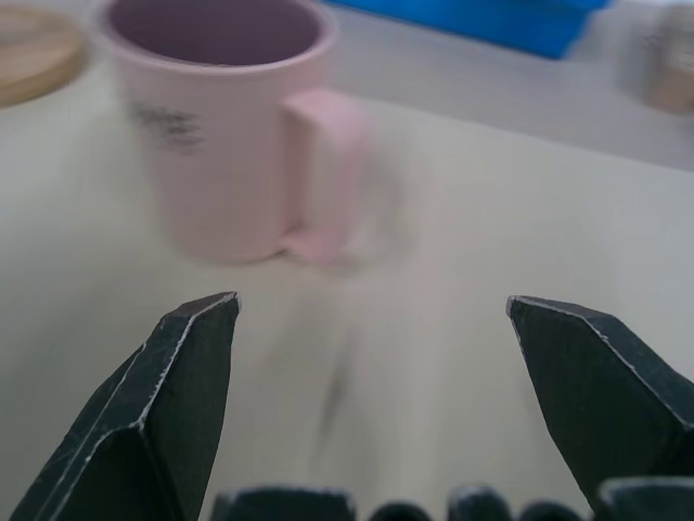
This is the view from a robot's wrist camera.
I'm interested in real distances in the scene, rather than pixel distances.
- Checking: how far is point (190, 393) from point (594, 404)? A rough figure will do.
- 7 cm.
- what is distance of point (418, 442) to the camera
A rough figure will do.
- 16 cm.
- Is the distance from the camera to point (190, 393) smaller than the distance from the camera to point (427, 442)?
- Yes.
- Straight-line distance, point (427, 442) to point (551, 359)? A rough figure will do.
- 9 cm.
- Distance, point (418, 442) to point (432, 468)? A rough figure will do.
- 1 cm.
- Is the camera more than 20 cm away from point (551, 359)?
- No.
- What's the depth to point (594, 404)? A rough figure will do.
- 7 cm.
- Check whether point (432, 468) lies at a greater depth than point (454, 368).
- No.
